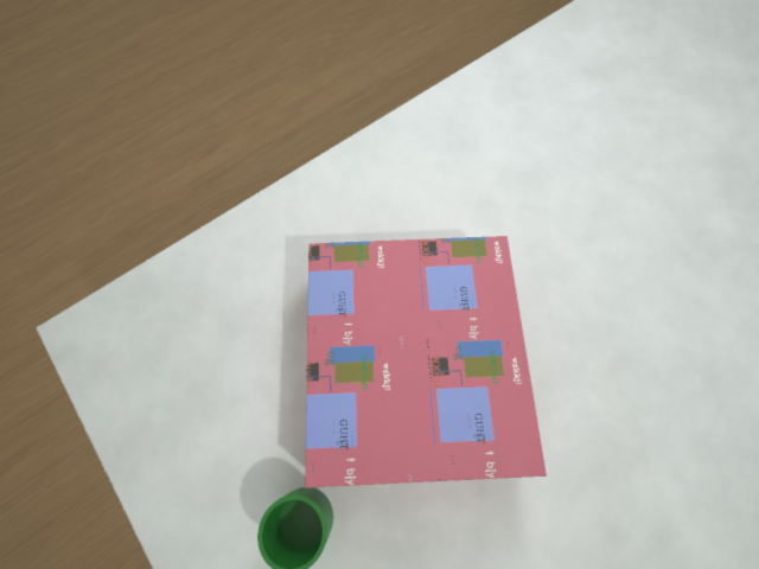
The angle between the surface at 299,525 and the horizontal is 0 deg.
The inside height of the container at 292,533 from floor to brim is 59 mm.
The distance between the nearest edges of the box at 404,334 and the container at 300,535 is 8 mm.
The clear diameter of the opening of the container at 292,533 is 49 mm.
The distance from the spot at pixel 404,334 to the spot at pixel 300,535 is 213 mm.
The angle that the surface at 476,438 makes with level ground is 0 deg.
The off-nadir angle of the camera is 20 deg.
